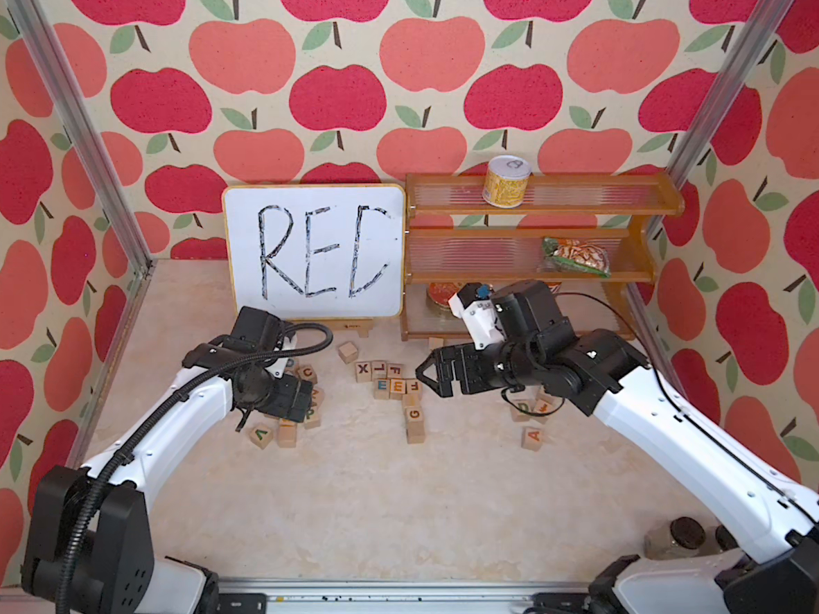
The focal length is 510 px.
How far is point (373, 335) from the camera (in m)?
1.082
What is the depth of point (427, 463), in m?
0.913
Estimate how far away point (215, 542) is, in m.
0.822
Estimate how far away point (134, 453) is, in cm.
47.5
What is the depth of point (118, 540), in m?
0.416
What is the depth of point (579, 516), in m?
0.854
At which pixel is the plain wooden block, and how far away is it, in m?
(348, 353), 1.032 m
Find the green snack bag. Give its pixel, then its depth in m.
(579, 253), 0.955 m
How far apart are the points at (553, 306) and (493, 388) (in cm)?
15.6
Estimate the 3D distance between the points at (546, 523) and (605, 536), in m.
0.098
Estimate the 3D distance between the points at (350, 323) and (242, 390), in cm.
43.8
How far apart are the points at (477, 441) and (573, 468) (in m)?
0.172
